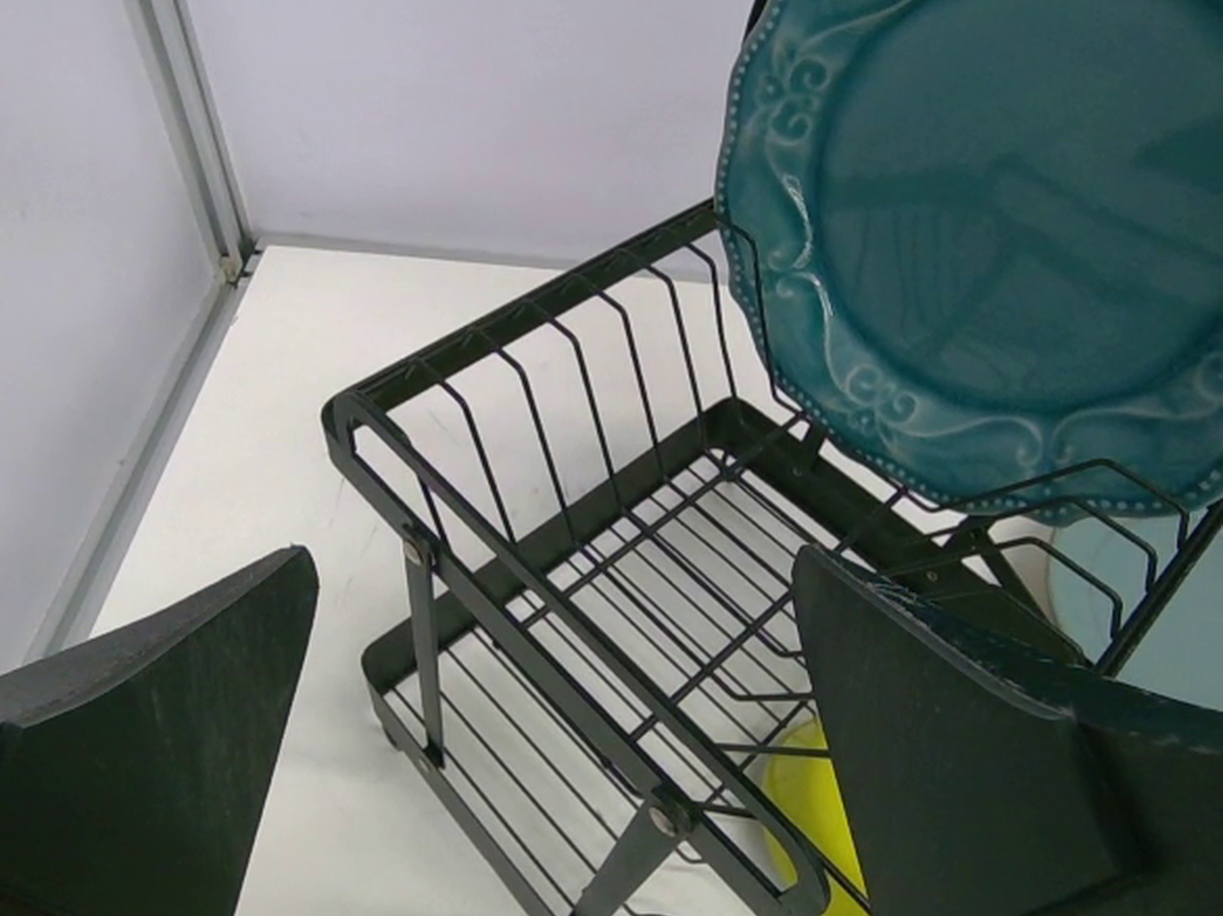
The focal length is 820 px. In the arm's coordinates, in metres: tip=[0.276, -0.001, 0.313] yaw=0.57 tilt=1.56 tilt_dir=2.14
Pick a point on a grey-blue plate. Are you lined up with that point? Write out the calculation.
Grey-blue plate: pixel (969, 167)
Going straight down, the gripper lands at: (533, 892)
Gap right in the image ~ 0.133 m
Gap up in the image ~ 0.159 m
Image right, in the arm's axes = (cos(yaw), sin(yaw)) = (cos(0.57), sin(0.57)) = (0.842, 0.540)
Image up, in the arm's axes = (-sin(yaw), cos(yaw)) = (-0.540, 0.842)
Move = gap right * image right + gap up * image up = 0.133 * (0.842, 0.540) + 0.159 * (-0.540, 0.842) = (0.026, 0.206) m
New position = tip + move = (0.276, -0.001) + (0.026, 0.206) = (0.302, 0.205) m
Length of the move = sqrt(0.026**2 + 0.206**2) = 0.208 m
Lined up (within 0.02 m)? 0.208 >= 0.02, so no
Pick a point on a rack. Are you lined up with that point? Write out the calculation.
Rack: pixel (558, 756)
Going straight down, the gripper lands at: (533, 892)
Gap right in the image ~ 0.012 m
Gap up in the image ~ 0.070 m
Image right, in the arm's axes = (cos(yaw), sin(yaw)) = (cos(0.57), sin(0.57)) = (0.842, 0.540)
Image up, in the arm's axes = (-sin(yaw), cos(yaw)) = (-0.540, 0.842)
Move = gap right * image right + gap up * image up = 0.012 * (0.842, 0.540) + 0.070 * (-0.540, 0.842) = (-0.028, 0.065) m
New position = tip + move = (0.276, -0.001) + (-0.028, 0.065) = (0.248, 0.064) m
Length of the move = sqrt((-0.028)**2 + 0.065**2) = 0.071 m
Lined up (within 0.02 m)? 0.071 >= 0.02, so no
